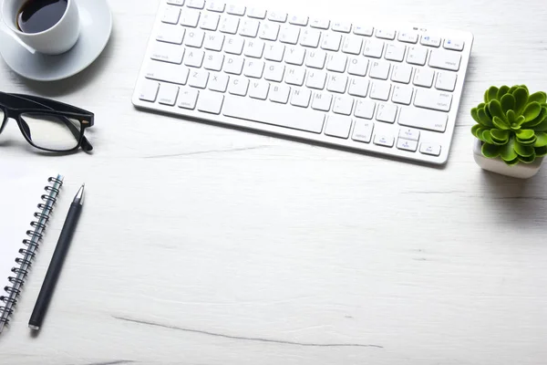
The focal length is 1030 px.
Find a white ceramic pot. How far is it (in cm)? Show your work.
Location: (503, 166)
Opposite edges: (473, 155), (537, 172)
Apparent size = sqrt((537 - 473)**2 + (172 - 155)**2) = 66 px
True size ~ 5.7 cm
Distance = focal length * true size / apparent size = 1030 * 5.7 / 66 = 89.0 cm
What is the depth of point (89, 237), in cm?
93.6
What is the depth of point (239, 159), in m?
0.948
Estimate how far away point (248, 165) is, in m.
0.945
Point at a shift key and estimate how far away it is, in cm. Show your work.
Location: (423, 119)
Opposite edges: (399, 115), (446, 122)
Apparent size = sqrt((446 - 399)**2 + (122 - 115)**2) = 48 px
True size ~ 4.2 cm
Distance = focal length * true size / apparent size = 1030 * 4.2 / 48 = 90.1 cm
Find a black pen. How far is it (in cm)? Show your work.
Location: (57, 262)
Opposite edges: (34, 329), (83, 185)
Apparent size = sqrt((83 - 34)**2 + (329 - 185)**2) = 152 px
True size ~ 13.6 cm
Distance = focal length * true size / apparent size = 1030 * 13.6 / 152 = 92.2 cm
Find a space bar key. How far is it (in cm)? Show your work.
Location: (273, 114)
Opposite edges: (224, 105), (323, 123)
Apparent size = sqrt((323 - 224)**2 + (123 - 105)**2) = 101 px
True size ~ 9.1 cm
Distance = focal length * true size / apparent size = 1030 * 9.1 / 101 = 92.8 cm
